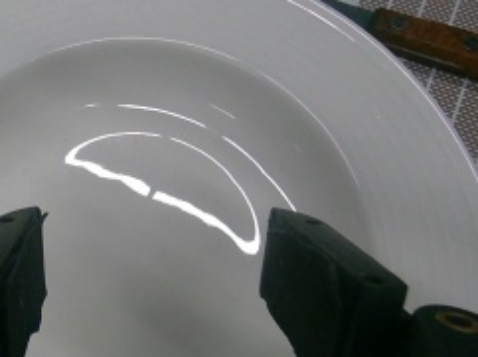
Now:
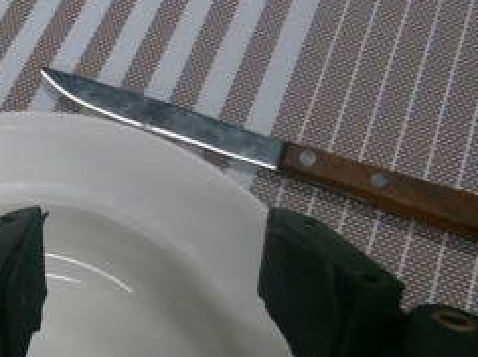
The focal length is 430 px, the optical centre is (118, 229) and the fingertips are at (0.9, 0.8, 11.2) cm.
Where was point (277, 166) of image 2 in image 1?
[369, 29]
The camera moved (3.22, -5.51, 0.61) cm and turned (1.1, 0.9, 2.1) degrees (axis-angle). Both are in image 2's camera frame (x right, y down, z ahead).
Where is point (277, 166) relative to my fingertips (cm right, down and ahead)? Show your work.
Match in image 1: (369, 29)
Lens distortion: small
Without the rotation = (369, 29) rotated by (-1.1, -0.9, -2.1) degrees = (351, 32)
Shift in y = 32 - 166 = -134 px
Pixels from centre = 32 - 229 = -197 px
Depth = (focal length * move down - pixels from centre * move ahead) / shift = (430 * (-5.51) - (-197) * 0.61) / (-134) = (-2369.3 - (-120.17)) / (-134) = -2249.13 / (-134) = 16.8 cm
Right of the camera = (x - centre x) * depth / focal length = (277 - 118) * 16.8 / 430 = 6.2 cm
Down from the camera = (y - centre y) * depth / focal length = (166 - 229) * 16.8 / 430 = -2.5 cm
From the fingertips = (right, down, depth) - fingertips = (6.2, -2.5, 16.8) - (0.9, 0.8, 11.2) = (5.3, -3.3, 5.6) cm
Would the fingertips close on that exact spot? no
